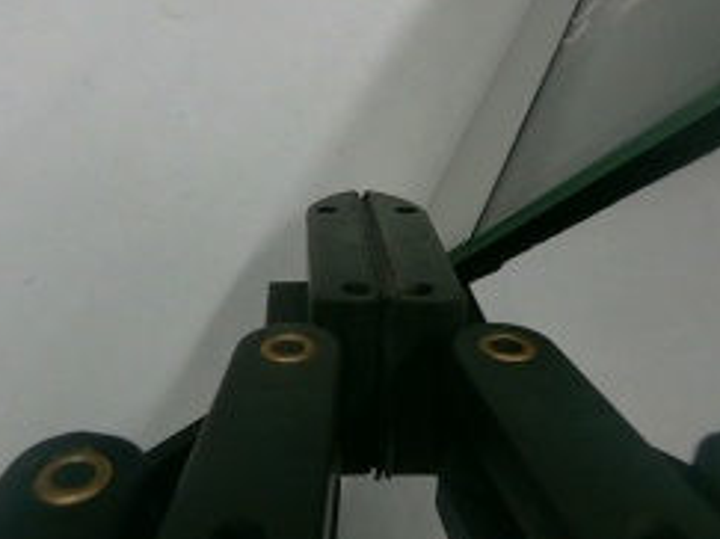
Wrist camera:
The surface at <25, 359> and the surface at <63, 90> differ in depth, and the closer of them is the surface at <25, 359>.
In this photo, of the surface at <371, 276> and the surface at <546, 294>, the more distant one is the surface at <546, 294>.
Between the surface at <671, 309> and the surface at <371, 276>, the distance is 66 mm.
